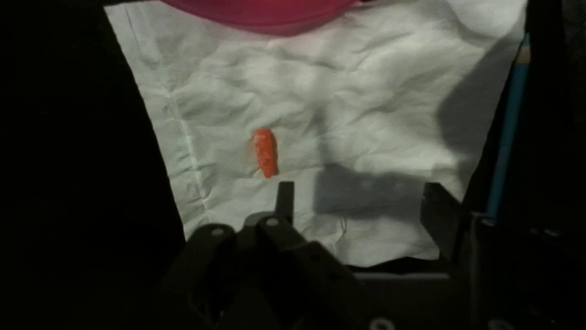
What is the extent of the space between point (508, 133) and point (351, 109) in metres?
0.101

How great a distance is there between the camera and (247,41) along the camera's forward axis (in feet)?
0.570

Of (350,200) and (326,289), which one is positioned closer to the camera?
(326,289)

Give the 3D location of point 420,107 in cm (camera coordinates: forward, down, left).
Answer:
(20.0, -3.5, -7.5)

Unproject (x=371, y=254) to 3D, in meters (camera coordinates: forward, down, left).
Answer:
(0.267, 0.069, -0.061)

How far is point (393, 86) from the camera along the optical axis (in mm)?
191

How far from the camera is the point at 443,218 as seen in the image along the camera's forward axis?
0.473 feet

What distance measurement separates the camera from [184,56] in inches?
6.99

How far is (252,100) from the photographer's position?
194mm

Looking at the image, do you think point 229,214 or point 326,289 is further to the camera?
point 229,214

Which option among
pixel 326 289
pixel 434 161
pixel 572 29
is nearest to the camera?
pixel 326 289

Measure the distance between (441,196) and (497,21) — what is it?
0.097 metres

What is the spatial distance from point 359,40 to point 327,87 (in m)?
0.030

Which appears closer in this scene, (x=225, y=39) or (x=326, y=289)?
(x=326, y=289)

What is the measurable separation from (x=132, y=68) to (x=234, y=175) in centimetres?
8.6

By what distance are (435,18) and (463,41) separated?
0.069 feet

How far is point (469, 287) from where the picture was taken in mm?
88

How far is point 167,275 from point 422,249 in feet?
0.732

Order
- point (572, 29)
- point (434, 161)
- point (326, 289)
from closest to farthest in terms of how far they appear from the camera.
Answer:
1. point (326, 289)
2. point (572, 29)
3. point (434, 161)

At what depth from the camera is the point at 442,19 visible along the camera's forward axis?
0.558ft

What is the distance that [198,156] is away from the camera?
0.214 metres

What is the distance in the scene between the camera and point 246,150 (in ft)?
0.697

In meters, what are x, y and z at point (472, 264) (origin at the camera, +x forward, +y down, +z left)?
(0.095, 0.027, -0.050)
